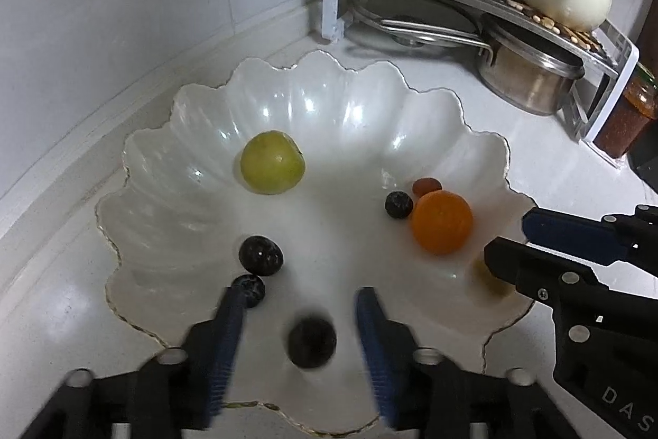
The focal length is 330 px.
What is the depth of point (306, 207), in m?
0.248
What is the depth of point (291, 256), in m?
0.226
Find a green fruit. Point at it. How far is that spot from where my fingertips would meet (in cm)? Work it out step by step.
Where the fingertips would meet: at (298, 297), depth ≈ 13.1 cm
Green fruit: at (271, 160), depth ≈ 22.5 cm
Ahead = object depth - fingertip depth = 22.5 - 13.1 = 9.4 cm
Right of the fingertips ≈ -1.9 cm
Down from the fingertips ≈ -7.1 cm
Straight-line distance = √(ahead² + right² + down²) = √(9.4² + (-1.9)² + (-7.1)²) = 11.9 cm
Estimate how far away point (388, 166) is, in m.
0.268
